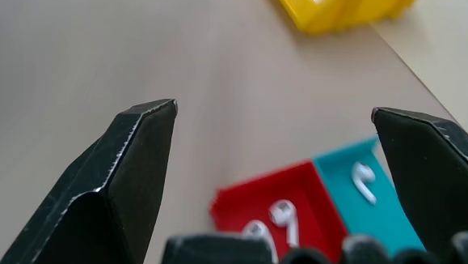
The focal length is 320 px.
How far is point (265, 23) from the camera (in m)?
0.345
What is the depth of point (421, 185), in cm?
7.5
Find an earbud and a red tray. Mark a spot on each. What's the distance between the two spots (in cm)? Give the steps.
Earbud: pixel (283, 210), depth ≈ 21.7 cm
Red tray: pixel (241, 202), depth ≈ 21.9 cm
Offset in the image plane ≈ 2.9 cm
Depth offset = 21.9 - 21.7 = 0.2 cm
Straight-line distance = √(offset in the image plane² + depth offset²) = √(2.9² + 0.2²) = 2.9 cm
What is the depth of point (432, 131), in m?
0.072
